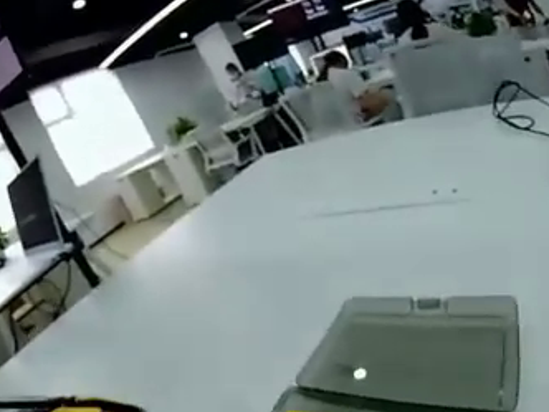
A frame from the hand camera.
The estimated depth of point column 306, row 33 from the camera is 261.9cm.
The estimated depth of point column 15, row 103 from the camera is 388.9cm.
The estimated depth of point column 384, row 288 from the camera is 36.6cm.
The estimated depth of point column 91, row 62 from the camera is 471.7cm.
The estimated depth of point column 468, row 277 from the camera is 32.4cm.
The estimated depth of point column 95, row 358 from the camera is 42.9cm.
